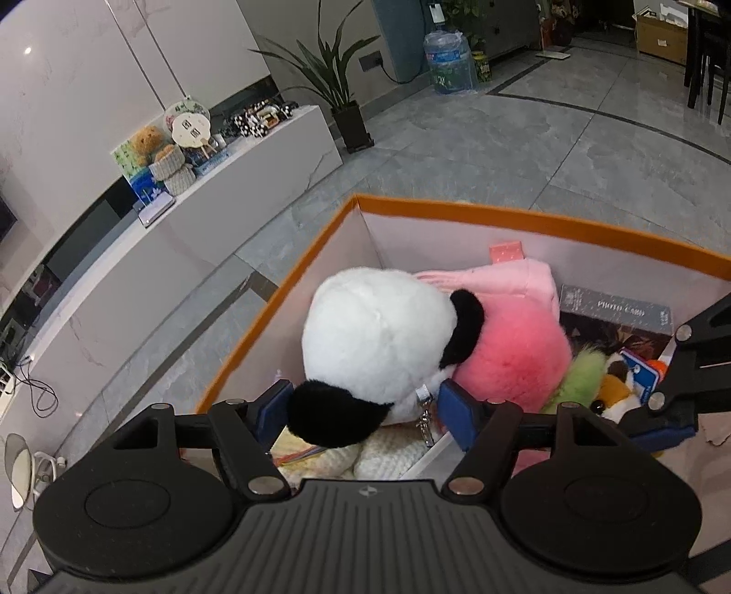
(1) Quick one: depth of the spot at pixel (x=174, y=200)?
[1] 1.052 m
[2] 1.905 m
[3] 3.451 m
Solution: 1
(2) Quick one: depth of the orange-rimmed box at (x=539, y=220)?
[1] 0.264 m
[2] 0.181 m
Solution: 2
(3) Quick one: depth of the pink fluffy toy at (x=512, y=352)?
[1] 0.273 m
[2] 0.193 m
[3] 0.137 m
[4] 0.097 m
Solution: 3
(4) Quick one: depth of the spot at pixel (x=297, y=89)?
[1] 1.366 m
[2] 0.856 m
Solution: 1
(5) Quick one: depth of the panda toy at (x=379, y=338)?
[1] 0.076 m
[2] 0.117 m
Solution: 2
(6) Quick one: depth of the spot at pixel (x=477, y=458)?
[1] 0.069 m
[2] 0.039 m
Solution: 1
